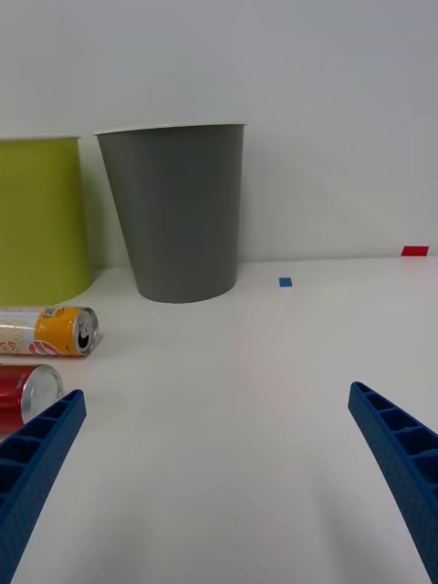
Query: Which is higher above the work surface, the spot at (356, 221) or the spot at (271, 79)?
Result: The spot at (271, 79) is higher.
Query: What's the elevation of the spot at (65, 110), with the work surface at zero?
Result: It's 27.0 centimetres up.
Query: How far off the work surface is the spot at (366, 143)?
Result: It's 19.3 centimetres up.
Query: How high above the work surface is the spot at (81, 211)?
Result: It's 12.2 centimetres up.
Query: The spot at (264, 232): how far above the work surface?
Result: It's 5.4 centimetres up.
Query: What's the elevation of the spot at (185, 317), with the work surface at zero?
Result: Its height is 0.0 centimetres.
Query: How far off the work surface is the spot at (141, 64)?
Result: It's 32.5 centimetres up.
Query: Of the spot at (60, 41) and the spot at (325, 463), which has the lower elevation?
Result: The spot at (325, 463) is lower.
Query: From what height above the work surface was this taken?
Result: It's 20.9 centimetres up.
